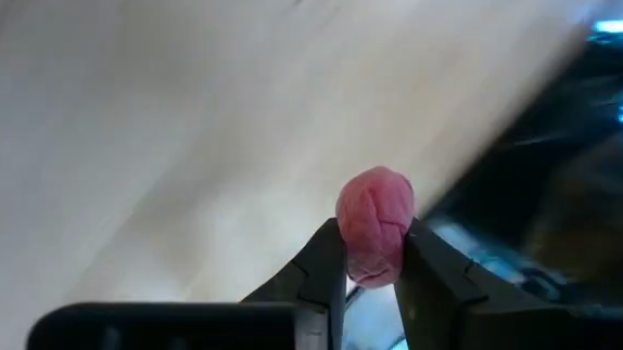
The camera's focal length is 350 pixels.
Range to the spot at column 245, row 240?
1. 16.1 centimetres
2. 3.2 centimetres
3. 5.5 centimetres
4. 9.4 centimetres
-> 1. 16.1 centimetres
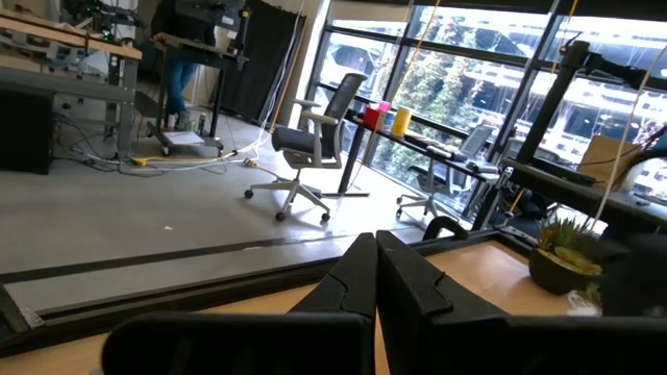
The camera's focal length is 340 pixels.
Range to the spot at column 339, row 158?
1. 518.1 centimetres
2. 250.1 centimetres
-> 2. 250.1 centimetres
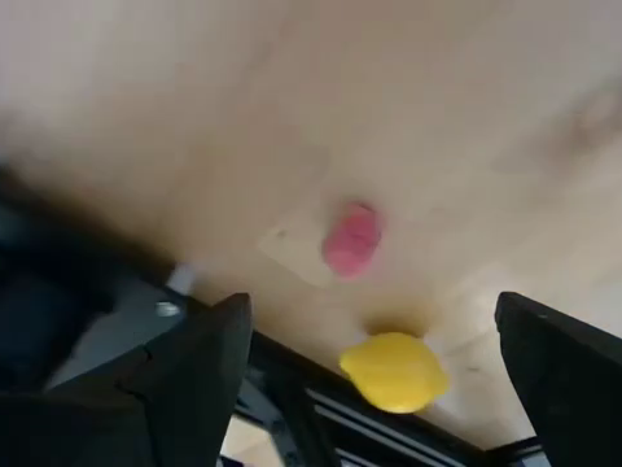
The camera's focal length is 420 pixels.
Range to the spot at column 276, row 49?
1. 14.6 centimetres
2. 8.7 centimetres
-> 1. 14.6 centimetres
